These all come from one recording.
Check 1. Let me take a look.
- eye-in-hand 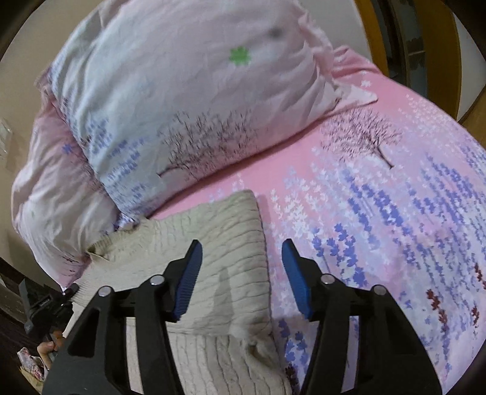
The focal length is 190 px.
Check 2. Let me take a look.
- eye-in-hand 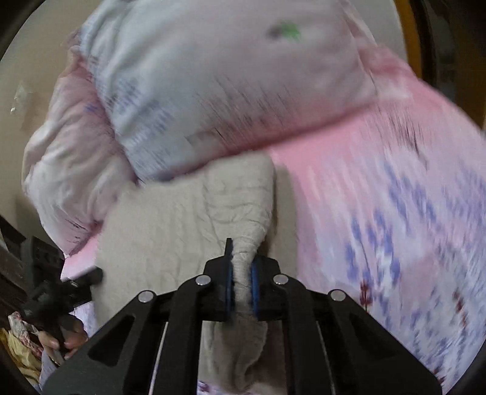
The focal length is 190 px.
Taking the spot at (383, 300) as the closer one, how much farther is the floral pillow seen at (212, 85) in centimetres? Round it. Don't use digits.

Eight centimetres

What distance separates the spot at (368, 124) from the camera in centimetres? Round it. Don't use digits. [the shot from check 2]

Eighteen centimetres

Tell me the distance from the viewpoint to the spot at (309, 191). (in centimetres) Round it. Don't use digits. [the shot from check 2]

Seventeen centimetres

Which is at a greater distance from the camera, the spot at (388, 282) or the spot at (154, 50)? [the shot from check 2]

The spot at (154, 50)

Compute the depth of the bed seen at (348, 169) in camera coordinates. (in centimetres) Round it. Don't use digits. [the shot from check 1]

Seventeen centimetres

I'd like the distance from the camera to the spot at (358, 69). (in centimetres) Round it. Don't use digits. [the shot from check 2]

Seventeen centimetres

